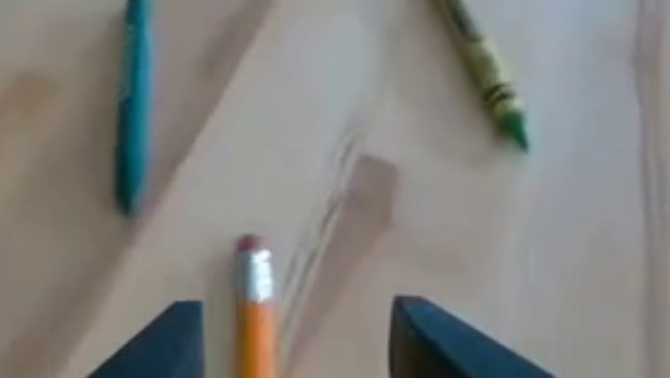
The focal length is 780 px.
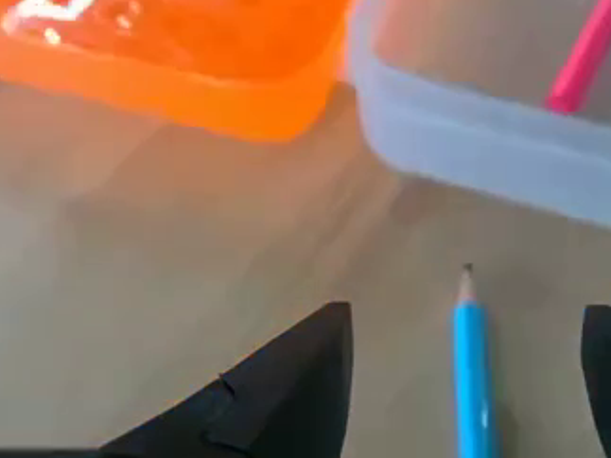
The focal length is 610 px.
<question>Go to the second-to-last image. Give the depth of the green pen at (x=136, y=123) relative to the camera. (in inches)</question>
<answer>8.1 in.</answer>
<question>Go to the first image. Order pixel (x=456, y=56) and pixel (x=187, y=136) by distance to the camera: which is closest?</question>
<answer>Pixel (x=187, y=136).</answer>
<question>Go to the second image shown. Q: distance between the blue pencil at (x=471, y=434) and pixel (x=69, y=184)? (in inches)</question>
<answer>4.6 in.</answer>
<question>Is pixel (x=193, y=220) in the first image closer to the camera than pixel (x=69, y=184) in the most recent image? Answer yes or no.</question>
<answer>No.</answer>
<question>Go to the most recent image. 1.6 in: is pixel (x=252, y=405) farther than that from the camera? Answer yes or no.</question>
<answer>Yes.</answer>
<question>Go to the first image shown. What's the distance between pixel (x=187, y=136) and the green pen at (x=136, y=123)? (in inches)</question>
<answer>0.6 in.</answer>
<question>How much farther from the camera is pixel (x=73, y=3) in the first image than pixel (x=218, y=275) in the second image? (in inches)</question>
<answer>3.5 in.</answer>
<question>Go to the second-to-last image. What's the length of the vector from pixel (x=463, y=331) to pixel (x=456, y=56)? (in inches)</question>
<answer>7.1 in.</answer>
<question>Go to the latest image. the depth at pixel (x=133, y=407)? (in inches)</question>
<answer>5.5 in.</answer>
